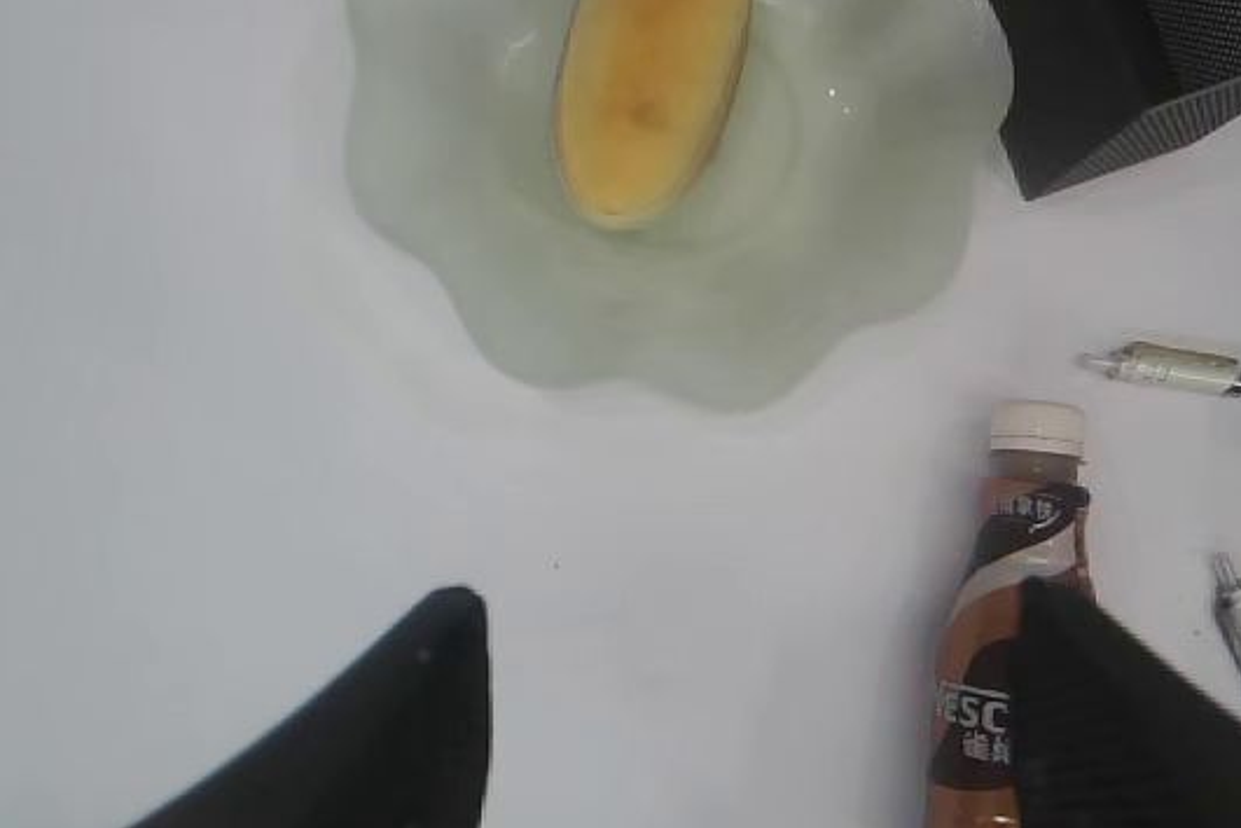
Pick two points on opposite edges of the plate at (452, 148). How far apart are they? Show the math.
Physical size ≈ 20.8 cm
Edges: (349, 126), (996, 126)
Size in pixels = 996 − 349 = 647 px
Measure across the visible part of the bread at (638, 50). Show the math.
Physical size ≈ 5.6 cm
Edges: (571, 34), (739, 76)
Size in pixels = √((739 − 571)² + (76 − 34)²) = 173 px
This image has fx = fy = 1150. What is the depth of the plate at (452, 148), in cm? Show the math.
Distance from the camera = focal length × physical size ÷ size in pixels = 1150 × 20.8 ÷ 647 = 37.0 cm
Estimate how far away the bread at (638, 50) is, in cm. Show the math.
Distance from the camera = focal length × physical size ÷ size in pixels = 1150 × 5.6 ÷ 173 = 37.2 cm
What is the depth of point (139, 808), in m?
0.39
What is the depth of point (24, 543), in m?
0.40
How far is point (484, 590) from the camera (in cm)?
40.4
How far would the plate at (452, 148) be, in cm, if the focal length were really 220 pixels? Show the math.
Distance from the camera = focal length × physical size ÷ size in pixels = 220 × 20.8 ÷ 647 = 7.1 cm
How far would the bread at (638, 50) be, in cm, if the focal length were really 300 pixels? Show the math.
Distance from the camera = focal length × physical size ÷ size in pixels = 300 × 5.6 ÷ 173 = 9.7 cm
